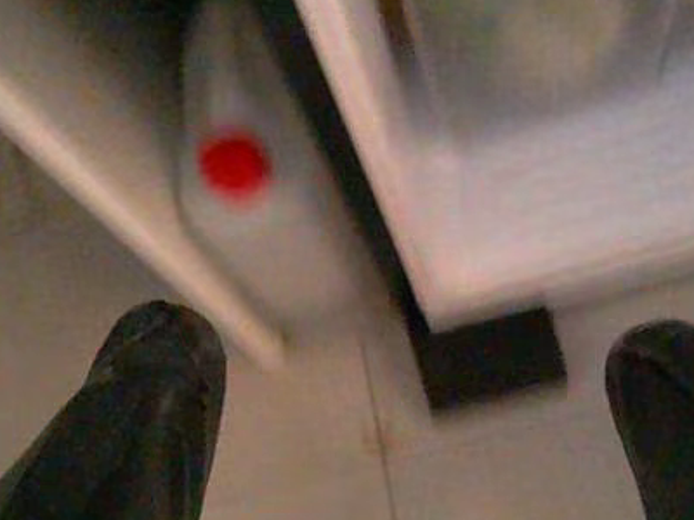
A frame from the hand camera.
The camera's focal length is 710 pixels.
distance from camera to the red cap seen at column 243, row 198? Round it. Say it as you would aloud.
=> Seventeen inches.
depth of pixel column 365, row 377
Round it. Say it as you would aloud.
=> Twenty-three inches.
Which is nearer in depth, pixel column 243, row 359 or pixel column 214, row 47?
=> Pixel column 214, row 47.
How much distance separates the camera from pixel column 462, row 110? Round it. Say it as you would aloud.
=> Twenty inches.
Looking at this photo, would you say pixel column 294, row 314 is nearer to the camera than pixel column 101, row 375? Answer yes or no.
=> No.
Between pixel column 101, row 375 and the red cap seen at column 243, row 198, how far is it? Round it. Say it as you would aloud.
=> Fourteen inches.
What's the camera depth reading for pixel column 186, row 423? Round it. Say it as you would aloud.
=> Three inches.
